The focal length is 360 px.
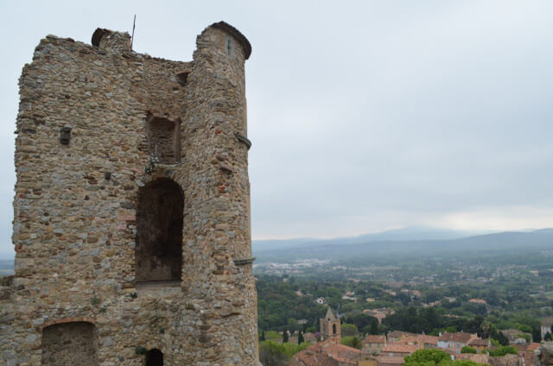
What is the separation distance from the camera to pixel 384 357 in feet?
158

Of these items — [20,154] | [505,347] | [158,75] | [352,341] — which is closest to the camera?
[20,154]

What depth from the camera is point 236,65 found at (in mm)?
8625

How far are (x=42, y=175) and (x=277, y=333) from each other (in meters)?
70.8

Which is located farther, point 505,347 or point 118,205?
point 505,347

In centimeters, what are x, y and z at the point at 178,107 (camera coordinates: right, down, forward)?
(-239, -185, 868)

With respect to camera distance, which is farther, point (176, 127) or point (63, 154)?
point (176, 127)

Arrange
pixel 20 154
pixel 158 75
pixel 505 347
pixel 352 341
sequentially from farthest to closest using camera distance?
pixel 352 341, pixel 505 347, pixel 158 75, pixel 20 154

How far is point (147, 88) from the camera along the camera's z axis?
8352mm

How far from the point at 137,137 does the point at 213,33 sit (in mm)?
2992

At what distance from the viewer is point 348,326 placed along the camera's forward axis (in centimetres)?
7862

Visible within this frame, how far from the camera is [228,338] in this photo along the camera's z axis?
6711mm

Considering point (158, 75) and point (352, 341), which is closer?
point (158, 75)

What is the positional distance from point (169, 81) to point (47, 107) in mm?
2687

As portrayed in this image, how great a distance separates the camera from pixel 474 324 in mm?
69812

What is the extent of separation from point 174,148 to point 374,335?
224 feet

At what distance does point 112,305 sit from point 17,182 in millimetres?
2963

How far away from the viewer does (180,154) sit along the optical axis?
893cm

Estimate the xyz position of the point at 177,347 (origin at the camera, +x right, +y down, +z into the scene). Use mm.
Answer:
(-1929, 3209, 6930)

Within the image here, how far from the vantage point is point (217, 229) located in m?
7.11

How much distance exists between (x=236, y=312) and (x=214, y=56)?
18.3 ft

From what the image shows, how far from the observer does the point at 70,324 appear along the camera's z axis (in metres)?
6.92

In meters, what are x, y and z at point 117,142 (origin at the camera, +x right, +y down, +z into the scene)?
(-3.48, -0.88, 7.75)
